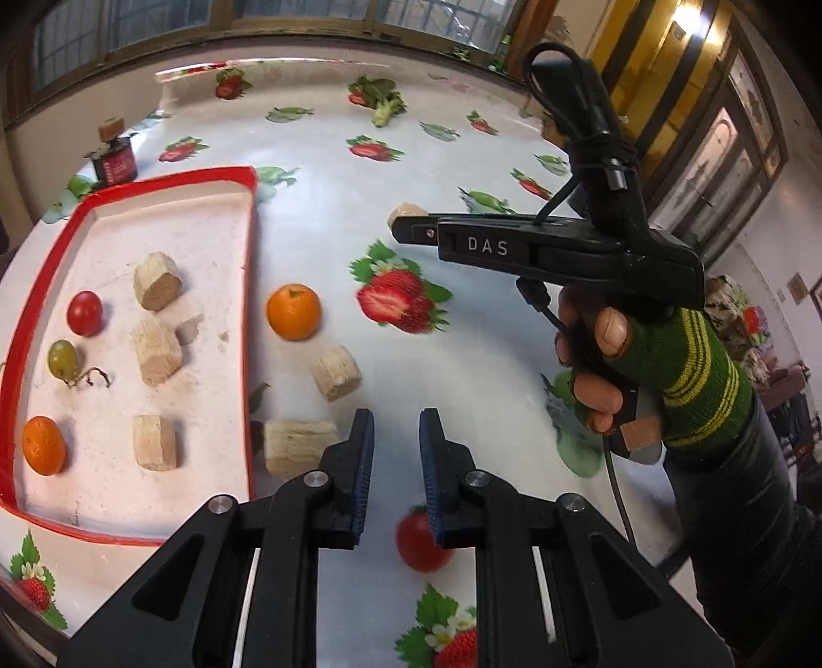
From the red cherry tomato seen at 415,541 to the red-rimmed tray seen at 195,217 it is 12 in.
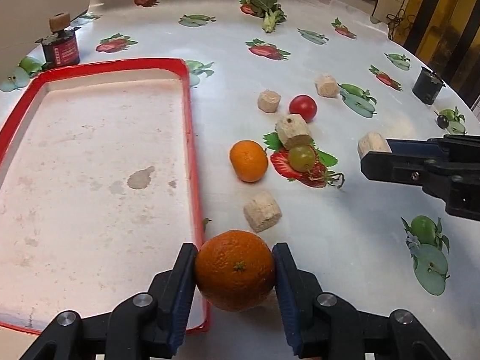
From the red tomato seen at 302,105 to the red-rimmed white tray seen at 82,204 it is 10 in.
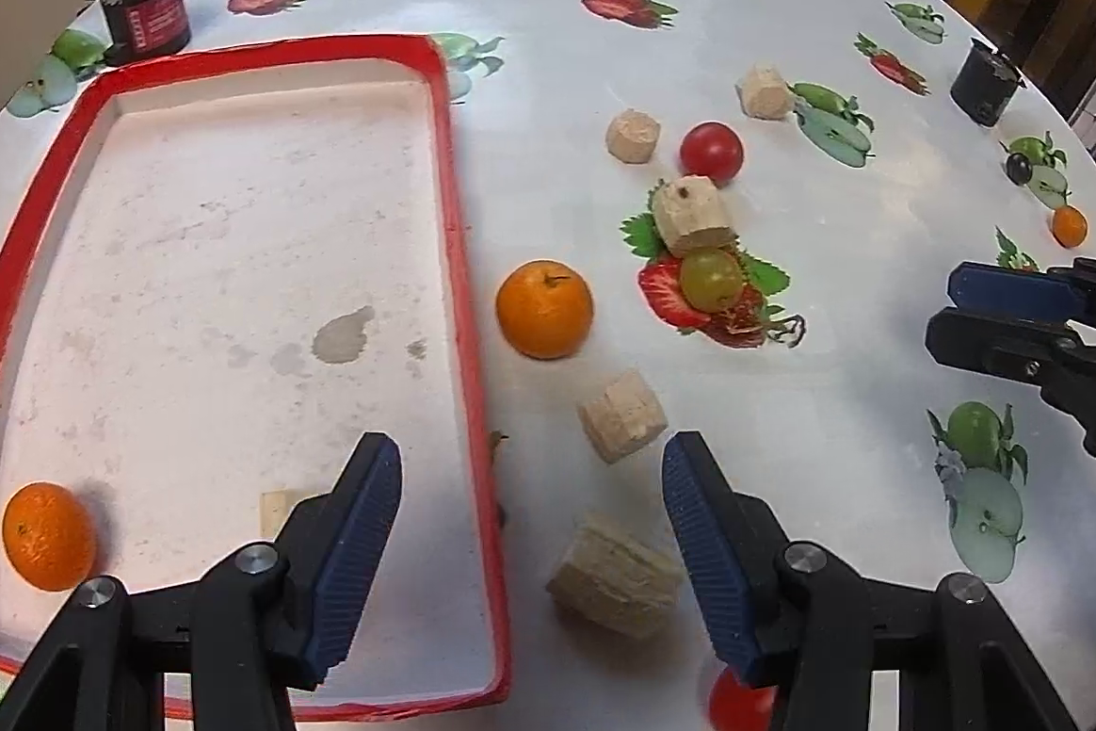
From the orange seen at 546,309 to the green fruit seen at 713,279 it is 3 in.
